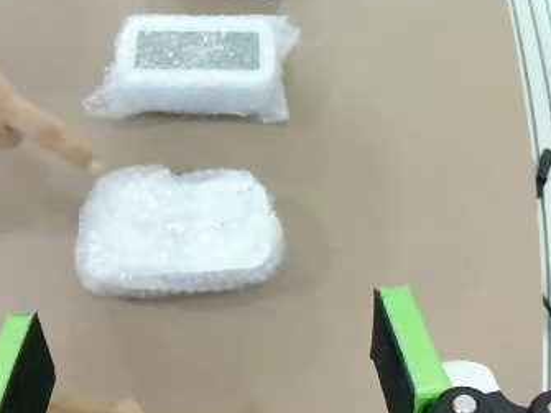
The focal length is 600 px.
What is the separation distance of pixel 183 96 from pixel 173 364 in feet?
0.74

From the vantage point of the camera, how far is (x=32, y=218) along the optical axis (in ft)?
1.62

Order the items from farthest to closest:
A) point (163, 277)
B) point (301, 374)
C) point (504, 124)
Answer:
point (504, 124), point (301, 374), point (163, 277)

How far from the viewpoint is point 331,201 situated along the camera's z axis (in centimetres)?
51.7

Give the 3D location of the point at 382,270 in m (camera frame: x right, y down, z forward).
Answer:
(0.090, 0.055, 0.498)

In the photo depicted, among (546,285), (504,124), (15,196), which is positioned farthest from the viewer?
(546,285)

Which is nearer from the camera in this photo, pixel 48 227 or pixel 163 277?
pixel 163 277

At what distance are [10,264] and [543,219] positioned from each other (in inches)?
22.91

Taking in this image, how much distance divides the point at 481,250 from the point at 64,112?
1.319 feet

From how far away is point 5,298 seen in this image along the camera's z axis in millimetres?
466

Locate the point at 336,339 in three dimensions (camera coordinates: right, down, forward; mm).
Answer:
(50, 108, 474)

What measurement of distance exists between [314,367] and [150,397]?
0.430ft

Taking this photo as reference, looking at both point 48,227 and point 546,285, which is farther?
point 546,285

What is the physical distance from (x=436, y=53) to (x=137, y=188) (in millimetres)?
337

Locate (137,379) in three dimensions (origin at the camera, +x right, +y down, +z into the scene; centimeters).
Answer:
(-10.6, 13.8, 45.2)

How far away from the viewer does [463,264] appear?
504mm

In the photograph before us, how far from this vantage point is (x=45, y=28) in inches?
22.33

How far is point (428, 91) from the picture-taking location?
56.5 cm

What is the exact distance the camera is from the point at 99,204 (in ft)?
1.41

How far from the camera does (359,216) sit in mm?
514

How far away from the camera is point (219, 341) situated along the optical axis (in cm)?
46.8

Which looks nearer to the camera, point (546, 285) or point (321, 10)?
point (321, 10)

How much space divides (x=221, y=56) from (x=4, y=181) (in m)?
0.23
